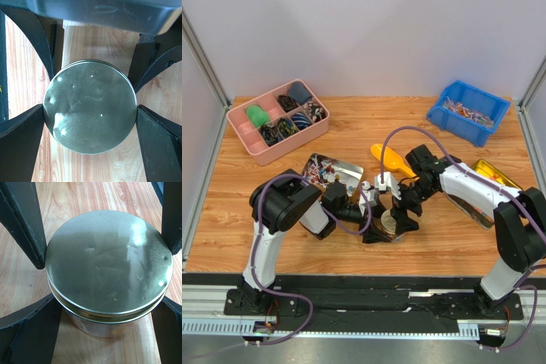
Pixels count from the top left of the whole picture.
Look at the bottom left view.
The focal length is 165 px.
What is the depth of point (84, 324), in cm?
11.2
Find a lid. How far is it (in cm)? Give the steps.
Location: (109, 261)
Edges: (59, 302), (158, 231)
Apparent size = √((158 - 59)² + (302 - 231)²) = 122 px
Real size ≈ 8.1 cm
Distance = focal length · real size / apparent size = 165 · 8.1 / 122 = 11.0 cm
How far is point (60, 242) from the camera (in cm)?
10.6
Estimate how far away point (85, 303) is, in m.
0.086
